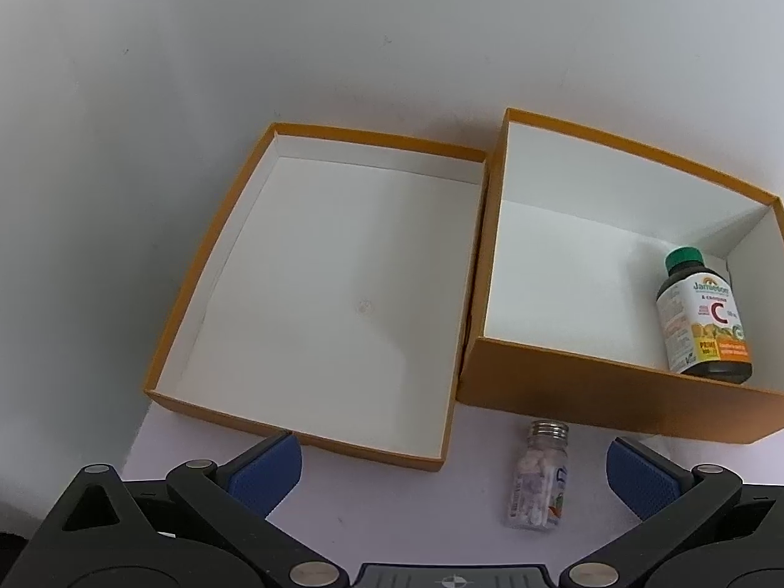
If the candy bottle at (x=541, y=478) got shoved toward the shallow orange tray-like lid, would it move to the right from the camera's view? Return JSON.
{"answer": "no"}

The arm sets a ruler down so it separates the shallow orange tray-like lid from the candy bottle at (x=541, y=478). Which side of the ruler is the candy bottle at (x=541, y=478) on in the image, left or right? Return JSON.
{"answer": "right"}

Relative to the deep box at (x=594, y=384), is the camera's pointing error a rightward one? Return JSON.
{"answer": "no"}

